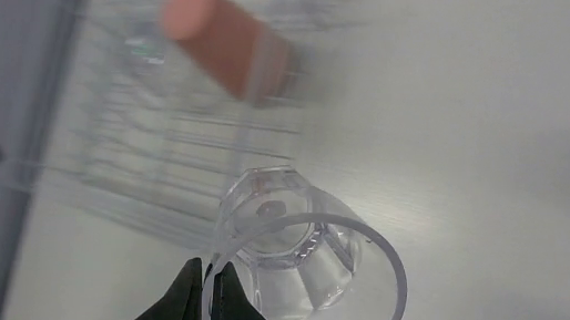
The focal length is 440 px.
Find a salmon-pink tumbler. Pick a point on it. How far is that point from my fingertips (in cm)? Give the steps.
Where the fingertips would meet: at (210, 268), depth ~ 14.9 cm
Salmon-pink tumbler: at (211, 28), depth ~ 39.9 cm
Ahead = object depth - fingertip depth = 39.9 - 14.9 = 25.0 cm
Right of the fingertips ~ -0.8 cm
Down from the fingertips ~ -19.0 cm
Straight-line distance = sqrt(ahead**2 + right**2 + down**2) = sqrt(25.0**2 + (-0.8)**2 + (-19.0)**2) = 31.4 cm
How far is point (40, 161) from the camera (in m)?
0.747
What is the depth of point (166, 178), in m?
0.573
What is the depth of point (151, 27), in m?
0.624
